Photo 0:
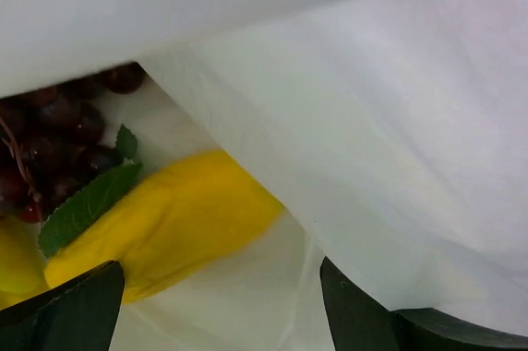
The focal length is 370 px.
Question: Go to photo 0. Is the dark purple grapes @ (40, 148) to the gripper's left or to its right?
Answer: left

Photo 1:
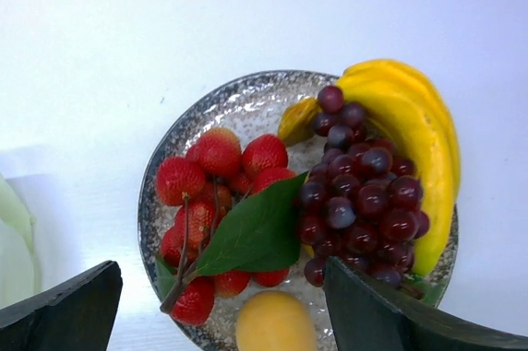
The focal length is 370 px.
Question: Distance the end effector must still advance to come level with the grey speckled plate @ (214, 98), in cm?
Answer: 22.8

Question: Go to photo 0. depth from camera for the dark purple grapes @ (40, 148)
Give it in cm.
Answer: 15.9

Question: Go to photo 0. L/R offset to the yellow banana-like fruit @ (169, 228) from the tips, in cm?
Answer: 2.1 left

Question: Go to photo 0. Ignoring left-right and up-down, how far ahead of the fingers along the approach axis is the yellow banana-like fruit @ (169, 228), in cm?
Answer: 1.3

